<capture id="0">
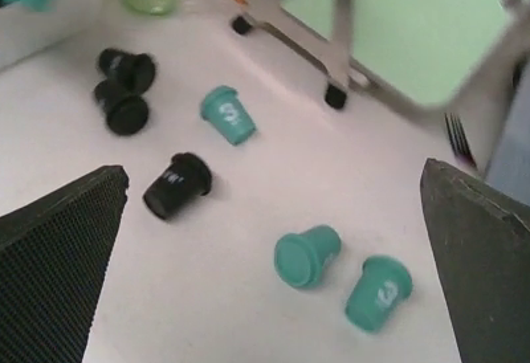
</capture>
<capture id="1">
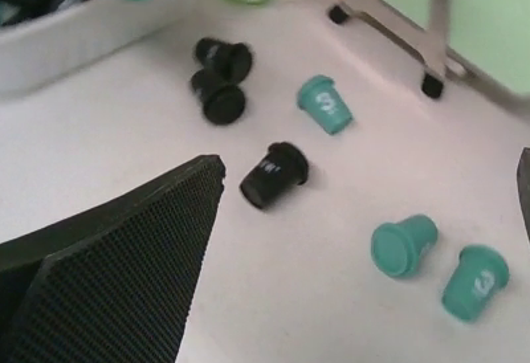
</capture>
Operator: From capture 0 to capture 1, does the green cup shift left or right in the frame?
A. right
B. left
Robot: A
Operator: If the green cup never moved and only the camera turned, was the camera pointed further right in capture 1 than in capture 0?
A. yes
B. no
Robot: B
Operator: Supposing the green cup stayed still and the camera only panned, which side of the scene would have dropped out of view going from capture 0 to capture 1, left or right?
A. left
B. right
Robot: B
